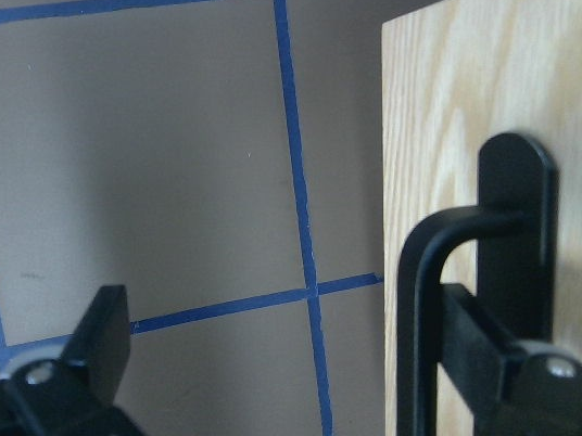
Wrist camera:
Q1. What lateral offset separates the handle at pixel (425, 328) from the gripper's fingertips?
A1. 3.9cm to the right.

